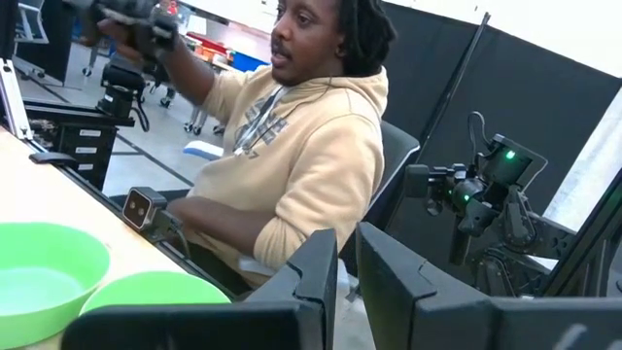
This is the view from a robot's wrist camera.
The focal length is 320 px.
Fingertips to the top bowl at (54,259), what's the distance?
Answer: 35.7 cm.
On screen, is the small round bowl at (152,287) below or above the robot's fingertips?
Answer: Below.
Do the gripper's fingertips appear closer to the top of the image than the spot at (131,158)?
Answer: No.
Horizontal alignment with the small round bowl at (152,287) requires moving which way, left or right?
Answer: Left.
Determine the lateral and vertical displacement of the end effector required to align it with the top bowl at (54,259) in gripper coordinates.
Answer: 27.9 cm left / 13.4 cm down.
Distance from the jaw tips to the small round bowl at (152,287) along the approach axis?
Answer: 15.2 cm.
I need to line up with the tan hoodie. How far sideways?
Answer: 0.5 cm left.
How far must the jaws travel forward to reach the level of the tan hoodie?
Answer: 34.3 cm.
